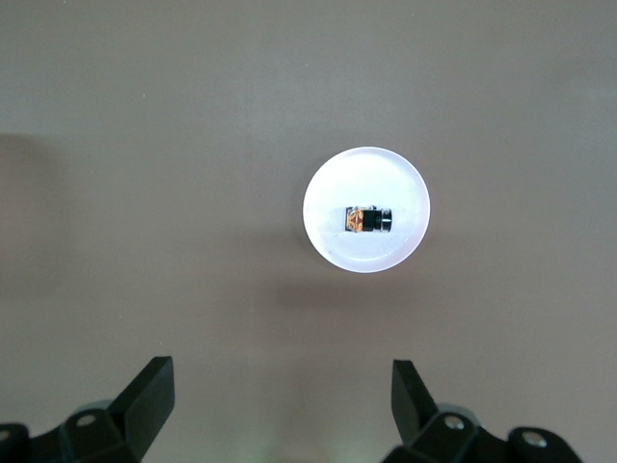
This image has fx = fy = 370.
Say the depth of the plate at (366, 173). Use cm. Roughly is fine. 55 centimeters.
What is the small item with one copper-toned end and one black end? It looks like a small electronic or mechanical component, though its exact type is unclear.
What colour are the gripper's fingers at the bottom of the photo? Black
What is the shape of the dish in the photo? Round
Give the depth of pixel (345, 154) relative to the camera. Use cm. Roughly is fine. 53 centimeters.
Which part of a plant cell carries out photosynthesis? The chloroplast
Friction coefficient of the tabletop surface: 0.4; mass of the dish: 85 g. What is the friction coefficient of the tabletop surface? 0.4
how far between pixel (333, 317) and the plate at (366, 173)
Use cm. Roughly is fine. 23 centimeters.
